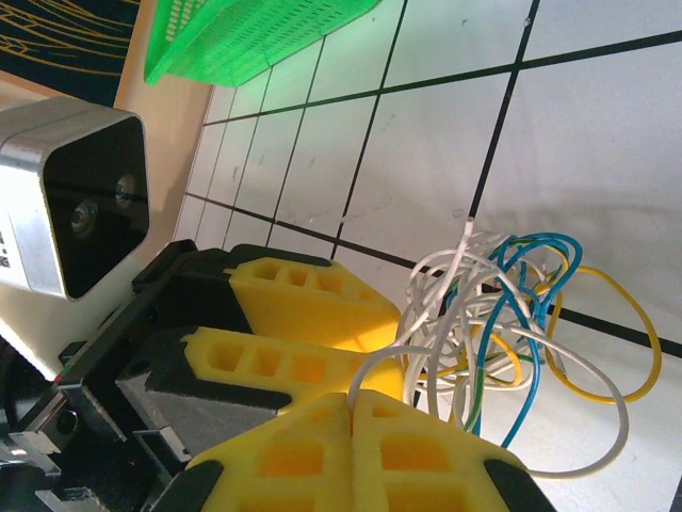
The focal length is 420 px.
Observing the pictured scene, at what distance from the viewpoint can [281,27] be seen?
12.48 inches

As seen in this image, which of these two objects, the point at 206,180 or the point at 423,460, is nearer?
the point at 423,460

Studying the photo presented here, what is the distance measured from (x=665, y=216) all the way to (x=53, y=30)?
0.698m

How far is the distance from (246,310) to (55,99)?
8.5 cm

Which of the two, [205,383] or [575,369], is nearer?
[205,383]

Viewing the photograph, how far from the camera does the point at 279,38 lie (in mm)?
338

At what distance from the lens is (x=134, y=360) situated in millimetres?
118

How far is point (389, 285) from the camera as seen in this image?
0.228 m

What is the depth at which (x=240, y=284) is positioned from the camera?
0.484 ft

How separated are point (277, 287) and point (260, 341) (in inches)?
1.17

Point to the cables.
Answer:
(501,320)

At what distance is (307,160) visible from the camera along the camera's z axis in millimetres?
330

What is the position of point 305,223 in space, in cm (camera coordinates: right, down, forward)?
(-2.6, -2.7, 31.3)

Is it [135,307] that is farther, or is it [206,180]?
[206,180]

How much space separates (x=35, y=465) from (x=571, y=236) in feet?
0.608

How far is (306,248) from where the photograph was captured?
30.5 centimetres

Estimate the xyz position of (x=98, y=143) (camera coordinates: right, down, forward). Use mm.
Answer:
(-62, -30, 107)

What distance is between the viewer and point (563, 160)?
16.3 centimetres
